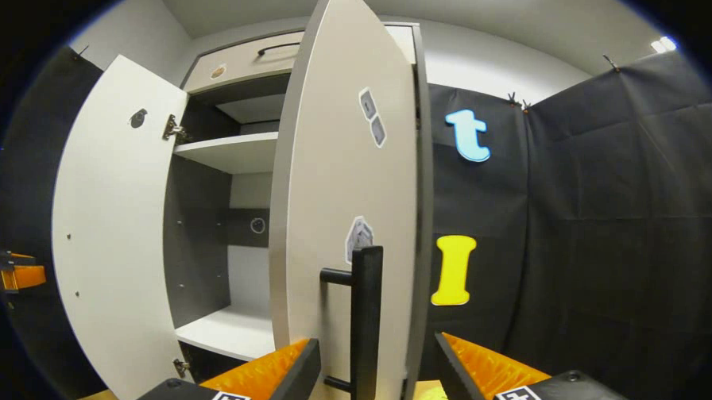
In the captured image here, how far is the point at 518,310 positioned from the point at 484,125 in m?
1.014

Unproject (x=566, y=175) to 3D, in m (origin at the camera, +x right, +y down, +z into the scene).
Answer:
(0.849, -0.147, 0.768)

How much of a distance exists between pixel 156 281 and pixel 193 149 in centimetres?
30.9

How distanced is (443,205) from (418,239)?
71.4 cm

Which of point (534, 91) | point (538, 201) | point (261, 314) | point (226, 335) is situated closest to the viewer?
point (226, 335)

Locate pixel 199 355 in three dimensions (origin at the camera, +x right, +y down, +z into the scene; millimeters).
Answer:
(-407, 423, 428)

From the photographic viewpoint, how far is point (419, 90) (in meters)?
0.402

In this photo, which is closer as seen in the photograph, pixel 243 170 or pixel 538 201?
pixel 243 170

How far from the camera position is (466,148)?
1073mm

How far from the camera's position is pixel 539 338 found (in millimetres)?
683

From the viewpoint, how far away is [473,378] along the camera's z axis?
0.074 metres

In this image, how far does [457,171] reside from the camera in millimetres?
1055

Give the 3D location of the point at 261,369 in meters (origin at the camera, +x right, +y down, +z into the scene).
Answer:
(-0.048, 0.091, 0.090)

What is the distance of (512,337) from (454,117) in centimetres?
122.4

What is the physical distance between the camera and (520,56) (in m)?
1.269

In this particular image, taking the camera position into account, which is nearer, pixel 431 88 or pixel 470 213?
pixel 470 213

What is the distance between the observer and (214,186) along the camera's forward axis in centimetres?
59.5

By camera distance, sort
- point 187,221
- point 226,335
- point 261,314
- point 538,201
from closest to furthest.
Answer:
point 226,335
point 187,221
point 261,314
point 538,201

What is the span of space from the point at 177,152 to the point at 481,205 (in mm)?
1095

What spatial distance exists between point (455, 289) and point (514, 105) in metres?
1.137

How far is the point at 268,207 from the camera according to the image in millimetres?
641

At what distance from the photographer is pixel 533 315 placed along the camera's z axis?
76.4 centimetres

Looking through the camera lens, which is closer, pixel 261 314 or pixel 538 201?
pixel 261 314
